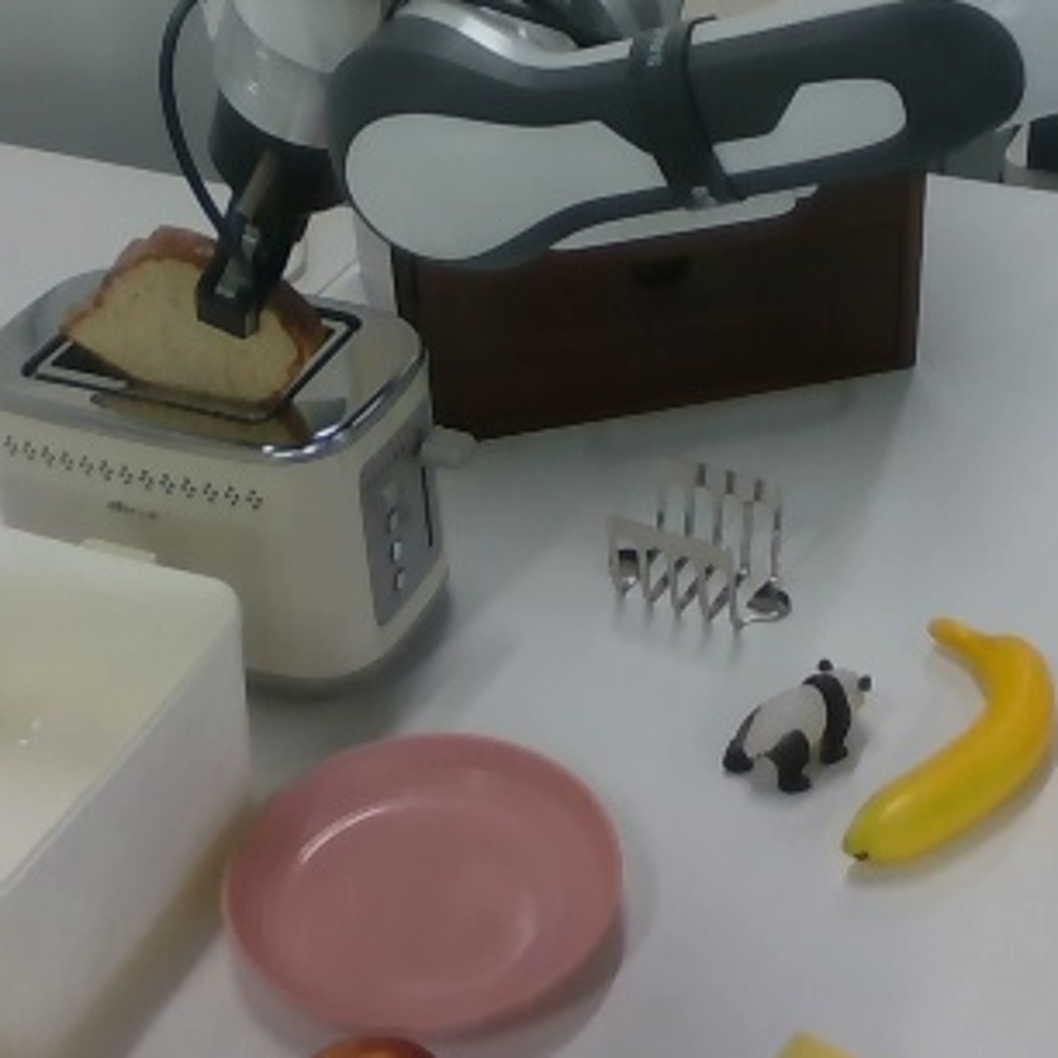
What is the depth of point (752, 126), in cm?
71.5
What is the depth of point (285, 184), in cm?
94.1
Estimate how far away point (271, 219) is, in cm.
96.0
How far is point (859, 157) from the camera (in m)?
0.716
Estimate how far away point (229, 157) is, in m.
0.944
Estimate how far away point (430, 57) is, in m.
0.753
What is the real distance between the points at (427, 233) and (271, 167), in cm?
17.3
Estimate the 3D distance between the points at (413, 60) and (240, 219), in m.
0.229
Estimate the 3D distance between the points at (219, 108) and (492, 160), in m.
0.227
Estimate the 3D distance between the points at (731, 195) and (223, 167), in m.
0.293
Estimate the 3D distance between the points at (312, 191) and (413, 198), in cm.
18.4
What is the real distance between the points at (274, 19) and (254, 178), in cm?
9.9
